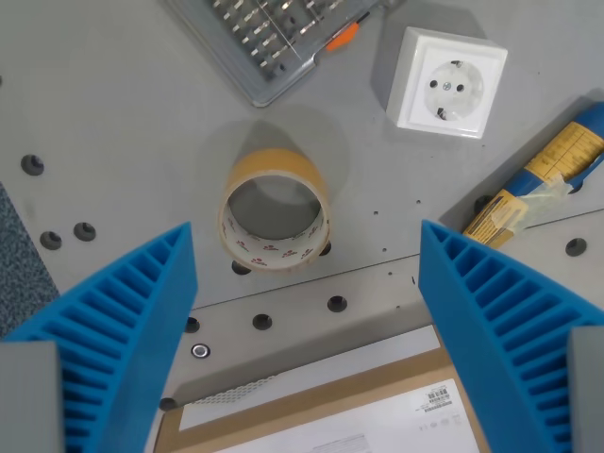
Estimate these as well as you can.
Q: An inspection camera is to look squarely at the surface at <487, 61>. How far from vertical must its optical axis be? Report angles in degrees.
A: 4°
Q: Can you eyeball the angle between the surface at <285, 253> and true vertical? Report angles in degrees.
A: 2°
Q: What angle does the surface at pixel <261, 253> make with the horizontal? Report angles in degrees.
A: 88°
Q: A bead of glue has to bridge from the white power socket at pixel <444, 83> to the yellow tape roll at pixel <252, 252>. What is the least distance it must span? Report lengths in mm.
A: 67 millimetres
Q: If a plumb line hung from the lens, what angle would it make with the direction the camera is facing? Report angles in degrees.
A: 26°
